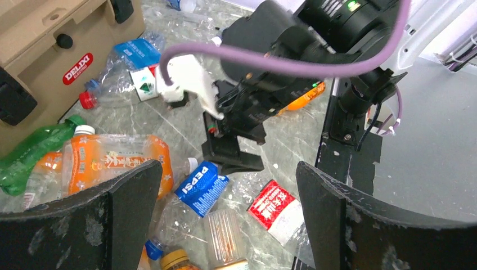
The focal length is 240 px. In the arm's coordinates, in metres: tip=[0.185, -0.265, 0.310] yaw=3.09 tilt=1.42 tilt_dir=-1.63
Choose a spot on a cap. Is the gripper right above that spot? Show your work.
Cap: at (86, 97)
Going straight down, the gripper lands at: (221, 231)
Gap right in the picture ≈ -0.261 m
Gap up in the picture ≈ 0.230 m
Picture right, in the arm's axes = (cos(yaw), sin(yaw)) = (cos(3.09), sin(3.09)) = (-0.999, 0.052)
Picture up, in the arm's axes = (-sin(yaw), cos(yaw)) = (-0.052, -0.999)
Move = gap right * picture right + gap up * picture up = -0.261 * (-0.999, 0.052) + 0.230 * (-0.052, -0.999) = (0.249, -0.243) m
Target = tip + move = (0.185, -0.265) + (0.249, -0.243) = (0.434, -0.508) m
Distance to move = sqrt(0.249^2 + (-0.243)^2) = 0.348 m
Lined up (within 0.02 m)? 0.348 >= 0.02, so no
